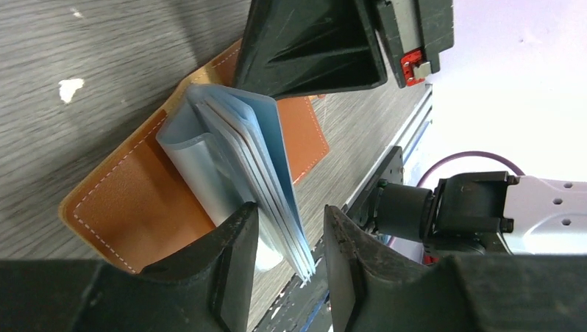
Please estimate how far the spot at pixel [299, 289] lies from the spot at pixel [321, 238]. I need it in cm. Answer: roughly 5.0 cm
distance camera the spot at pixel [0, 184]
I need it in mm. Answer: roughly 104 mm
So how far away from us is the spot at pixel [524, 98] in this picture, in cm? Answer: roughly 51.2 cm
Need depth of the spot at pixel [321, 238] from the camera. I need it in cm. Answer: roughly 29.8 cm
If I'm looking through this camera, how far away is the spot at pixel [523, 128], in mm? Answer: roughly 537 mm
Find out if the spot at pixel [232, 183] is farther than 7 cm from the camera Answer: yes
